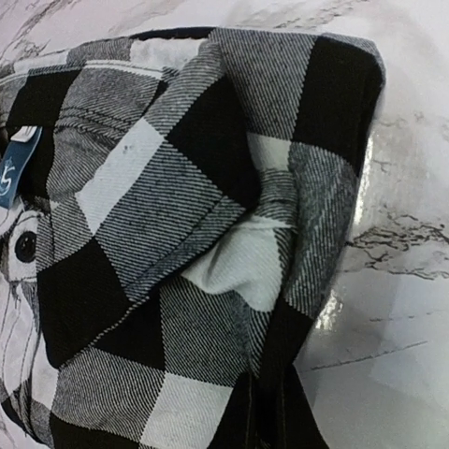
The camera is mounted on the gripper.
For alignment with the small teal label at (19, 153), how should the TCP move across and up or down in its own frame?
Left 3.8 inches; up 2.6 inches.
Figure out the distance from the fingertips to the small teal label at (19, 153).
Roughly 4.9 inches.
